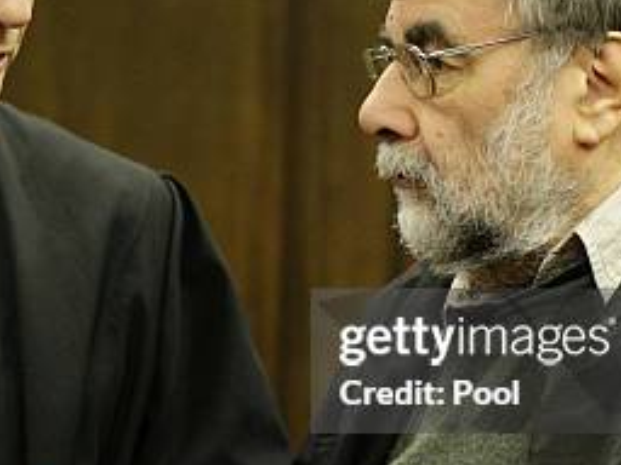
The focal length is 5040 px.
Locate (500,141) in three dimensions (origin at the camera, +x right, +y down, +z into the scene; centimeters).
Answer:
(20, -9, 519)

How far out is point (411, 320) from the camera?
555 centimetres

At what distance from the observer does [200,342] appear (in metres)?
5.87

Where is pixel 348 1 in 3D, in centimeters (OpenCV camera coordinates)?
(6, -35, 770)

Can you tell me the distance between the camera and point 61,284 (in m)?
5.68

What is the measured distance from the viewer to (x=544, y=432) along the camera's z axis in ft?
16.4

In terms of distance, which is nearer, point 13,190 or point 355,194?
point 13,190

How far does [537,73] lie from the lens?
515cm

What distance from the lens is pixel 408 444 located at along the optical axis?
5.37 meters

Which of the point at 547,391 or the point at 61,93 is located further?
the point at 61,93

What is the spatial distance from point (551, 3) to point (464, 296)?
0.44 meters

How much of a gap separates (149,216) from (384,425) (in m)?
0.57

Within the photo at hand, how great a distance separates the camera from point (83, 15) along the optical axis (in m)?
7.89

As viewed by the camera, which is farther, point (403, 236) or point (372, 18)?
point (372, 18)

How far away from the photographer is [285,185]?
7794 millimetres

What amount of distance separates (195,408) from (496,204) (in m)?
0.75

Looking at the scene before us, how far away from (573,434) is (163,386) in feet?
2.93

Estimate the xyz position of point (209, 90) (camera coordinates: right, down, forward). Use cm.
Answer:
(-16, -22, 782)

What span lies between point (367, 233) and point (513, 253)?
247 centimetres

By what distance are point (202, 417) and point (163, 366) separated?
0.07 metres

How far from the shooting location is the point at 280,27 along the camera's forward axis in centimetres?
780
